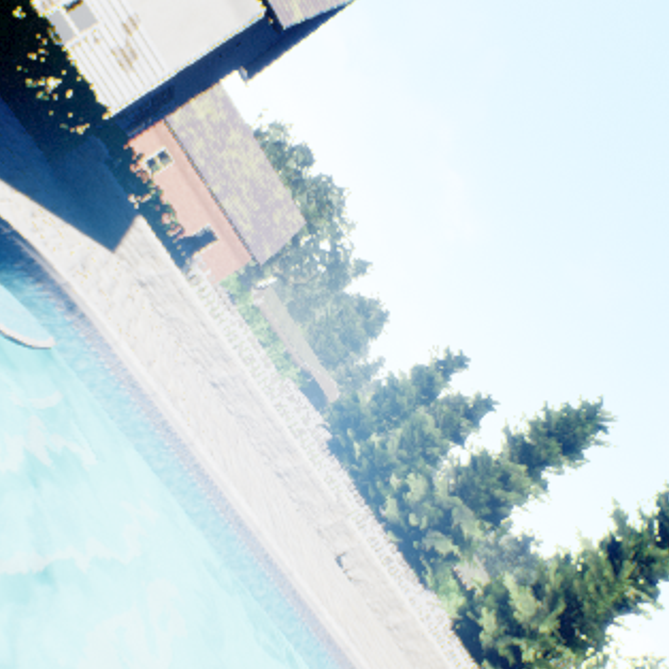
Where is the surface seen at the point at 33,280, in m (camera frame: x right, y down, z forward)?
(-3.57, -0.61, 8.02)

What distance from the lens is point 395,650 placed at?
50.7 ft

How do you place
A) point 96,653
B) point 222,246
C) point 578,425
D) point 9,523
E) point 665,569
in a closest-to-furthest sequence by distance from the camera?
point 9,523 < point 96,653 < point 665,569 < point 578,425 < point 222,246

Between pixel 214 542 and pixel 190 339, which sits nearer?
pixel 214 542

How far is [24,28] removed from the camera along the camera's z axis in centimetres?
1505

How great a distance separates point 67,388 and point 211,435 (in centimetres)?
276

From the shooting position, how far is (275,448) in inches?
577

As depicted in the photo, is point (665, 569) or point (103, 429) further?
point (665, 569)

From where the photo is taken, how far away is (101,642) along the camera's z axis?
836cm

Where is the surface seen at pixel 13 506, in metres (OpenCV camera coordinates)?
(-3.62, 1.95, 7.47)

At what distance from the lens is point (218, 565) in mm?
9562

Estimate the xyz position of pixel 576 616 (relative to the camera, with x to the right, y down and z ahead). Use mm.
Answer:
(8811, 10392, 24483)

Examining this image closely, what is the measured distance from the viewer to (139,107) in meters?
22.5

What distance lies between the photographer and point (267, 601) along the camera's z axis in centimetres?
985

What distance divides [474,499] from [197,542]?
86.2ft

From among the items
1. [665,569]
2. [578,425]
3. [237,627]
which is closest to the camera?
[237,627]

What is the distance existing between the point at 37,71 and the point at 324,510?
39.4ft

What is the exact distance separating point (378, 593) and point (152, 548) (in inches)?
323

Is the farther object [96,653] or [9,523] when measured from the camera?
[96,653]

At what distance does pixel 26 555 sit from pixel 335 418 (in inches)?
1597

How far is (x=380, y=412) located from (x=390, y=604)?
104 feet

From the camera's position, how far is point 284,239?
45.0m

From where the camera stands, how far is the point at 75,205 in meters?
12.5
